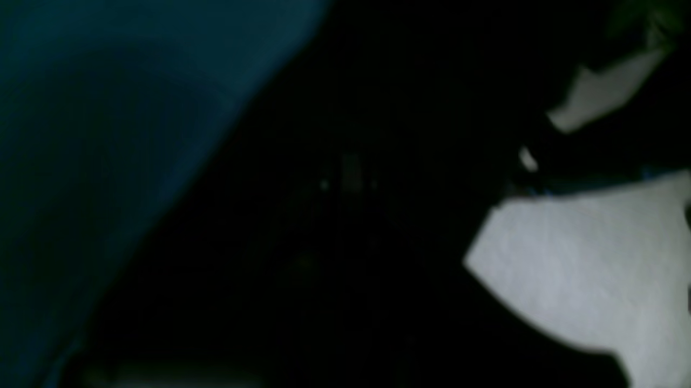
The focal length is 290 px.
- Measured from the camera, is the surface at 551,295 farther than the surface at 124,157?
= Yep
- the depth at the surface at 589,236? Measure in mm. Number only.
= 1007
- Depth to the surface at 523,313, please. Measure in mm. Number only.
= 929
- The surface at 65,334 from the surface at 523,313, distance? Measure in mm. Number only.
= 1084
